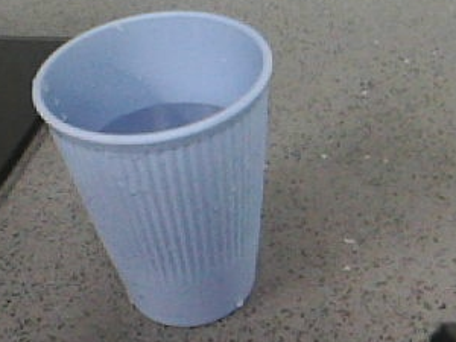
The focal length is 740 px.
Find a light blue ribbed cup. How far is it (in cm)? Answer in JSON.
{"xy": [163, 175], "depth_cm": 23.4}
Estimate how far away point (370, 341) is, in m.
0.29
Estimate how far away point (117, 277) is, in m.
0.33
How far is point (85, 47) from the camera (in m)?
0.28
